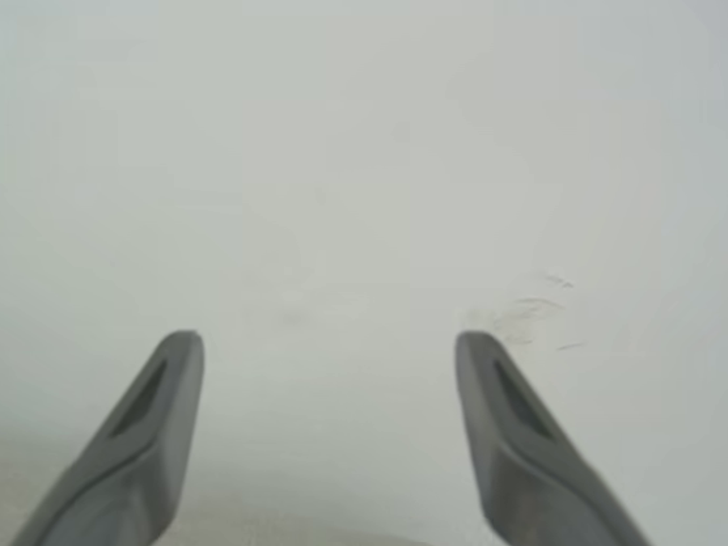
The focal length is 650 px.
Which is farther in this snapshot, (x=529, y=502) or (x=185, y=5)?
(x=185, y=5)

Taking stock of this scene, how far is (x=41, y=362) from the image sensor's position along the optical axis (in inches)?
21.90

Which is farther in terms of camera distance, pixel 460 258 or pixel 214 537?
pixel 460 258

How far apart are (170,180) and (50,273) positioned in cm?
13.5

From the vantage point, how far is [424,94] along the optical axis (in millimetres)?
515

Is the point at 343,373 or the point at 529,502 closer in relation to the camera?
the point at 529,502

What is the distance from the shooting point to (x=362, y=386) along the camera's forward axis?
59.7cm

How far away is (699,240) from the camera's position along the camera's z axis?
1.904ft

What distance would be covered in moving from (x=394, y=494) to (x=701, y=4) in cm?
50.3

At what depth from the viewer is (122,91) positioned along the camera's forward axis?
492mm

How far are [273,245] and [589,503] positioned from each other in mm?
482

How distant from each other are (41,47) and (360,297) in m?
0.32

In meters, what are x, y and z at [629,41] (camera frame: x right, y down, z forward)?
(0.204, -0.179, 0.519)

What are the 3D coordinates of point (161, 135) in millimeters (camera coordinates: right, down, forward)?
(-161, -109, 505)

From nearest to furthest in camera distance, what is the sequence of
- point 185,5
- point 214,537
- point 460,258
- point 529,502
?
point 529,502
point 214,537
point 185,5
point 460,258

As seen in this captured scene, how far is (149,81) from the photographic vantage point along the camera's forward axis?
492 millimetres

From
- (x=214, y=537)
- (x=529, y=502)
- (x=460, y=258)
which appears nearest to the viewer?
(x=529, y=502)

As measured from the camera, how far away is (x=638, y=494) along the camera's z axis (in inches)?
26.43

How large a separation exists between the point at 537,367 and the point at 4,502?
451mm

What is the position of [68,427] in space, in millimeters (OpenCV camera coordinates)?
(-280, 146, 581)

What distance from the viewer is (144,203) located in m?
0.52

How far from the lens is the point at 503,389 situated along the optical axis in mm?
96

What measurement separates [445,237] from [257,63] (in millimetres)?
208
